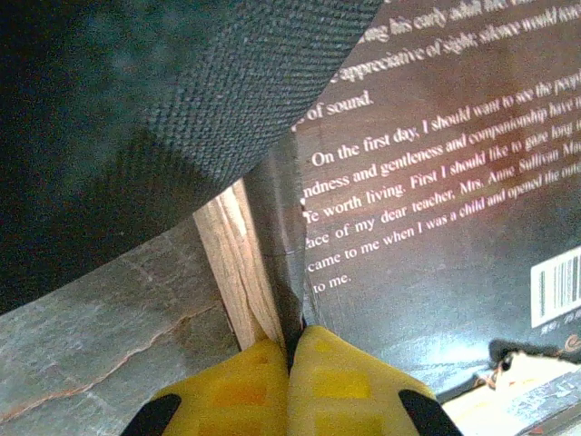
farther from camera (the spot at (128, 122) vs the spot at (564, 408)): spot at (564, 408)
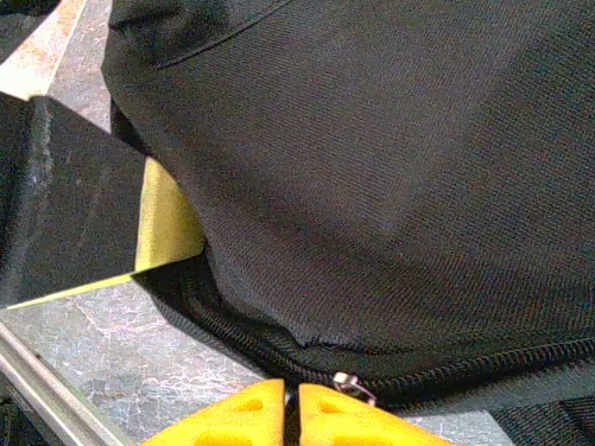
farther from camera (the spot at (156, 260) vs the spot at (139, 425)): spot at (139, 425)
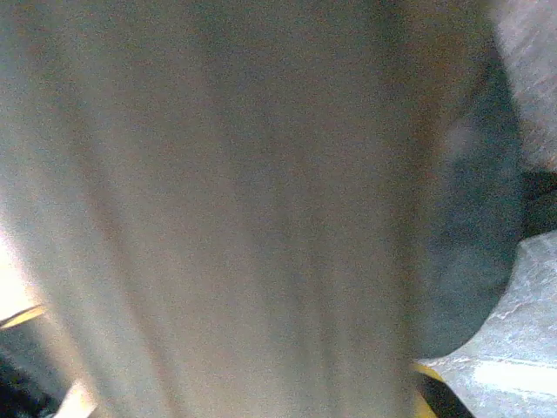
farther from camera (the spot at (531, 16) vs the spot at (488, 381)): spot at (488, 381)
